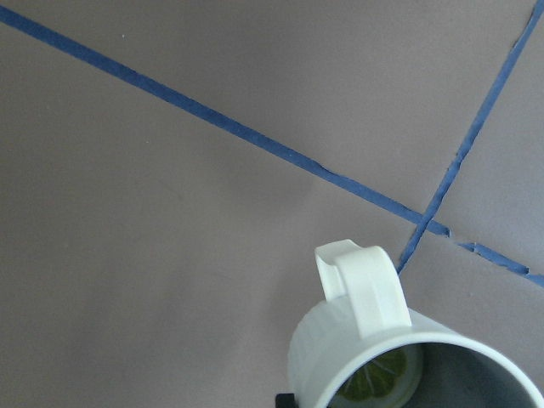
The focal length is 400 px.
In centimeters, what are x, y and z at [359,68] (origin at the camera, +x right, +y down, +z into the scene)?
(6.8, -10.7, 30.8)

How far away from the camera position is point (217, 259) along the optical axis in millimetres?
321

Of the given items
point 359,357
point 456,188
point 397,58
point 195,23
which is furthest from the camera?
point 456,188

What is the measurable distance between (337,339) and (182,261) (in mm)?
189

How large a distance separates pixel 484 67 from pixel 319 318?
264 mm

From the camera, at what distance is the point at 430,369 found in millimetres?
202

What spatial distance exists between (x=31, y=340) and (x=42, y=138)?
0.522 feet

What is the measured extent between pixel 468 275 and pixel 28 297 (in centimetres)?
37.4

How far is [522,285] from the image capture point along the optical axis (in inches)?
14.79

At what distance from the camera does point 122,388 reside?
13.05 inches

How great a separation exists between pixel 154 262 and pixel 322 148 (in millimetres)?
162

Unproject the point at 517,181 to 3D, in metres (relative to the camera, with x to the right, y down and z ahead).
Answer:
(0.218, -0.022, 0.351)

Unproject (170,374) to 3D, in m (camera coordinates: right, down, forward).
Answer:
(-0.087, 0.143, 0.336)

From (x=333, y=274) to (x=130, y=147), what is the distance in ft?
0.625

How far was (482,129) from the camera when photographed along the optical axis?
336mm

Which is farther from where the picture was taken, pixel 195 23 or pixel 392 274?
pixel 195 23

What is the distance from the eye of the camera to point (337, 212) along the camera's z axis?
330 mm

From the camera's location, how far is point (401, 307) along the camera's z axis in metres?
0.150

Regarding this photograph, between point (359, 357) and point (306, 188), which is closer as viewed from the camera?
point (359, 357)

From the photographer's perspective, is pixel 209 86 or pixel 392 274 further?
pixel 209 86

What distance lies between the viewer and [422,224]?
34.5 cm

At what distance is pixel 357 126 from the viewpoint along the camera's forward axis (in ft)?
1.040

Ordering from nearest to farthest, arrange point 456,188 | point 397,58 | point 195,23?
point 195,23 → point 397,58 → point 456,188
